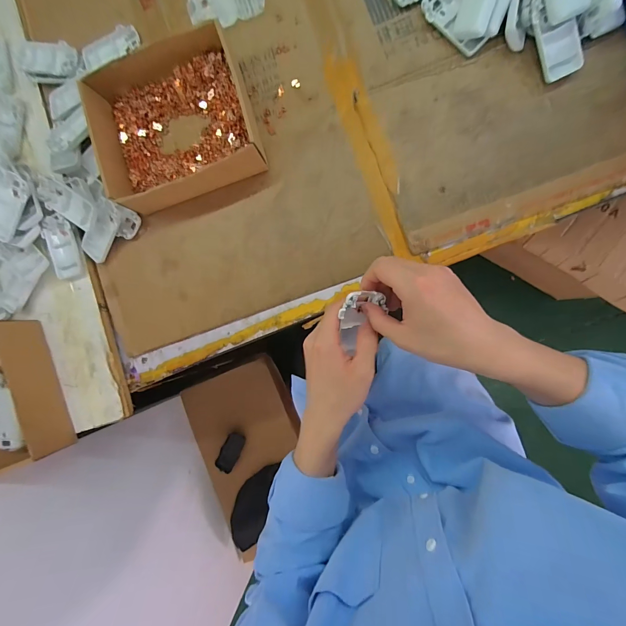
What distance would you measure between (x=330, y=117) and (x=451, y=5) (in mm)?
199

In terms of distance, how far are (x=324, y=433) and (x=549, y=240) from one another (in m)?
0.805

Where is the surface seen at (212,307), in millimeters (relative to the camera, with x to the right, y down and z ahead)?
(-149, -9, 469)

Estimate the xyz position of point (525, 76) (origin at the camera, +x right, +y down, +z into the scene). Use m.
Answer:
(0.269, -0.299, 0.399)

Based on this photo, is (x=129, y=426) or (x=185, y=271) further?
(x=129, y=426)

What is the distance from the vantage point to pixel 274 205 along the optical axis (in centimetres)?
45.0

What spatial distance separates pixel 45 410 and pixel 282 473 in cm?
36.2

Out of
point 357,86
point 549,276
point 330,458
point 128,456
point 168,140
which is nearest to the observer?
point 330,458

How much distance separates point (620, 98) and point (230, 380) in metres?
0.900

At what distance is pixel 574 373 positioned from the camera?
274 mm

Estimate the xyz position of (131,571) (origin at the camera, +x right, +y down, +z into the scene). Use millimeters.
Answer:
(-355, 505, 617)

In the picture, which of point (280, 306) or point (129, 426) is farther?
point (129, 426)

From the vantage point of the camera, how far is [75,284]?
0.482 metres

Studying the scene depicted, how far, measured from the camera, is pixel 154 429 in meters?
0.737

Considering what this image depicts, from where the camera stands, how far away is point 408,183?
1.372 ft

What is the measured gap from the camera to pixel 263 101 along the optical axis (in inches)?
17.81

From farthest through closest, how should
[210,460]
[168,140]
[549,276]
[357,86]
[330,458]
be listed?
1. [549,276]
2. [210,460]
3. [168,140]
4. [357,86]
5. [330,458]

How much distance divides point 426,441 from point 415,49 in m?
0.514

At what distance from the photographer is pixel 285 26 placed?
0.445 meters

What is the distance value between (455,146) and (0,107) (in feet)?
2.302

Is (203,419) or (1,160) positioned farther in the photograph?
(203,419)

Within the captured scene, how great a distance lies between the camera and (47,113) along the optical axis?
50.2 cm

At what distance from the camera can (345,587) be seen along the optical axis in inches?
11.48
